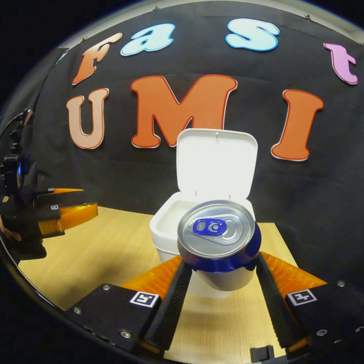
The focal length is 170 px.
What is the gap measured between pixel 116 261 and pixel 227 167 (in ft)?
1.636

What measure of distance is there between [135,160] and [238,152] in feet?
1.356

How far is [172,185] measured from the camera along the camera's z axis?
2.098ft

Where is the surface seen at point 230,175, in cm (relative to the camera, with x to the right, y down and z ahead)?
(11.0, -1.8, 36.2)

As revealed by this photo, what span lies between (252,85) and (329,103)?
0.280m

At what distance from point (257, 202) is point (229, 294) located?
1.381ft

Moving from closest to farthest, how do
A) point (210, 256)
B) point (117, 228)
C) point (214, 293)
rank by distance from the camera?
point (210, 256) < point (214, 293) < point (117, 228)

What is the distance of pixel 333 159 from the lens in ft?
1.329

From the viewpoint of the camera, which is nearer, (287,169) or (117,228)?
(287,169)

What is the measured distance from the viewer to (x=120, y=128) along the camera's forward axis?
21.52 inches

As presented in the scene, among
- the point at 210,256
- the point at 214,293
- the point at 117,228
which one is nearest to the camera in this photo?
the point at 210,256

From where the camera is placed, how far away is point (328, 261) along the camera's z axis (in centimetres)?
39.3

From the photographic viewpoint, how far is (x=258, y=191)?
572mm

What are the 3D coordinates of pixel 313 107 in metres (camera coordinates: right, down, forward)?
(0.399, -0.287, 0.342)

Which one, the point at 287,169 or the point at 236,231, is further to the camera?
the point at 287,169

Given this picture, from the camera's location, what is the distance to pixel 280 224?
0.643m

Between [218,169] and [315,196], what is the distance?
473 millimetres

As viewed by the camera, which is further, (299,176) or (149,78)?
(299,176)

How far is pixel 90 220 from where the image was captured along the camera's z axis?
70.8cm

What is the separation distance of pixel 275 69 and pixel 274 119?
19.4 cm

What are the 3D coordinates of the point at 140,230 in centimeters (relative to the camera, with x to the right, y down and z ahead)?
(-18.5, 22.5, 65.8)

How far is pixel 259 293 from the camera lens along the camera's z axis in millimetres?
313

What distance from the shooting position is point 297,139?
421 millimetres
